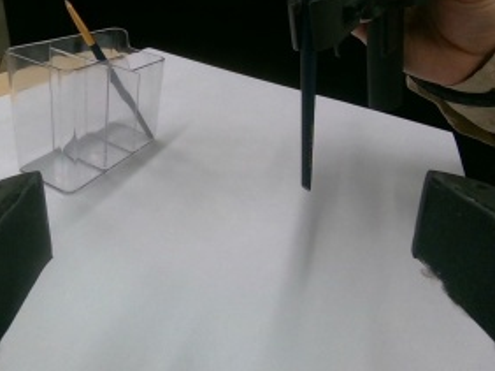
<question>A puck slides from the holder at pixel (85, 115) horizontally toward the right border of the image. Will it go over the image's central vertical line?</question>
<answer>yes</answer>
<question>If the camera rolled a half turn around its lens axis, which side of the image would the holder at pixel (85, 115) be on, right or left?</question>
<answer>right</answer>
